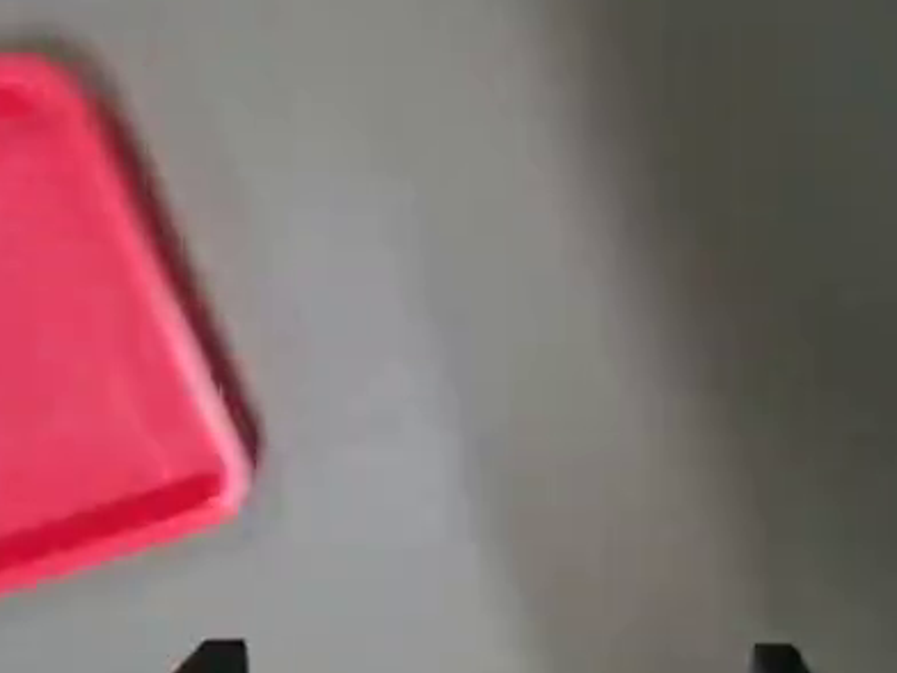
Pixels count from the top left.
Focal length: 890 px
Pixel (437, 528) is 0.0 in above the table.
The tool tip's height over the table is 13.5 in.
